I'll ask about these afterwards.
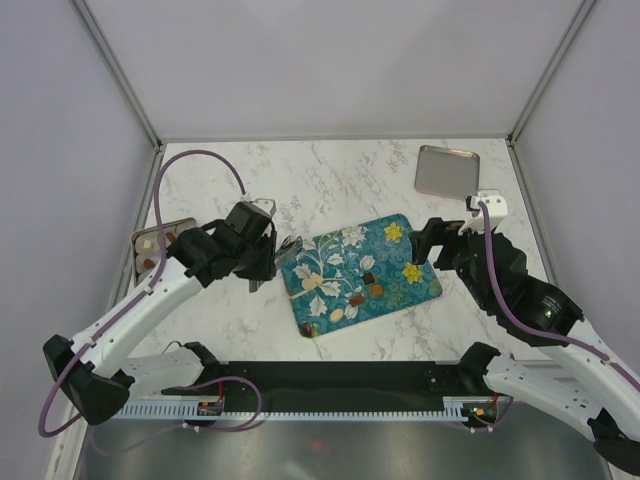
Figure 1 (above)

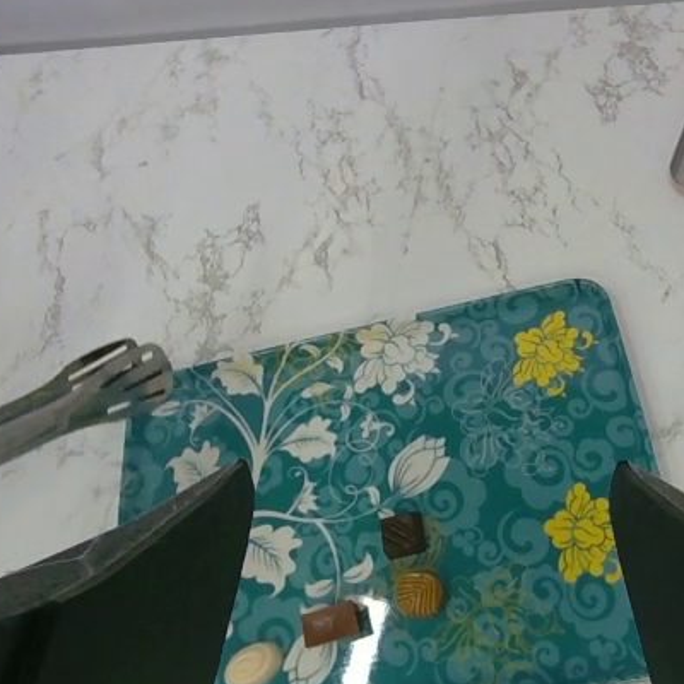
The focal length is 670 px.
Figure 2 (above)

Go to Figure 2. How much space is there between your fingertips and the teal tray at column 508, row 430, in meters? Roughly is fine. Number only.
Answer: 0.31
